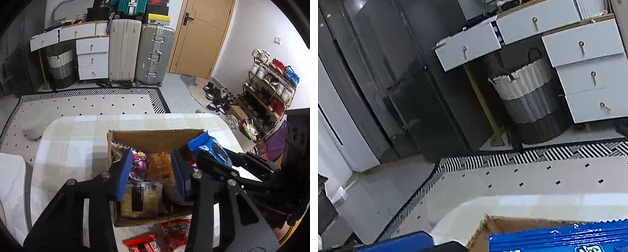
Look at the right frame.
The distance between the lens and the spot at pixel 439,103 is 2.29m.
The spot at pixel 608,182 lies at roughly 1.28m from the camera.
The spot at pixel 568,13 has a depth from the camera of 1.51m.
